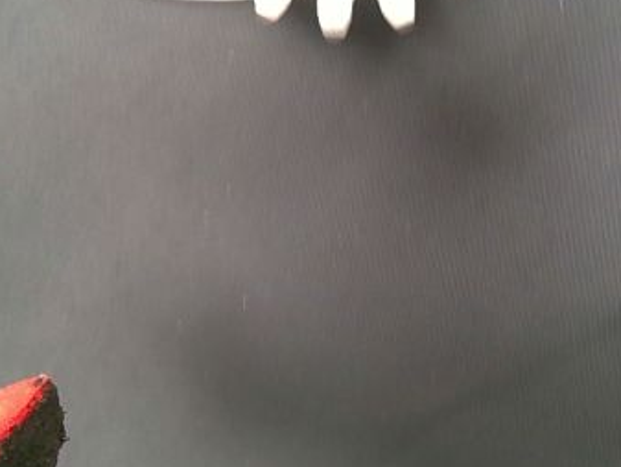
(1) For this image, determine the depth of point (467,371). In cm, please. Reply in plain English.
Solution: Measured from the camera, point (467,371) is 16.6 cm away.
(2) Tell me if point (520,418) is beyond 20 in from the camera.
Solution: no
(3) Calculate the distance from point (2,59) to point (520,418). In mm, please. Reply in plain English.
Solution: The 3D distance between point (2,59) and point (520,418) comes to 141 mm.
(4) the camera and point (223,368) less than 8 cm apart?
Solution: no
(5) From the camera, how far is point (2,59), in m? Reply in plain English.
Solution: Point (2,59) lies at roughly 0.147 m from the camera.
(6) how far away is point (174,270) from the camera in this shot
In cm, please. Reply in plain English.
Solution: The estimated depth of point (174,270) from the camera is 16.2 cm.
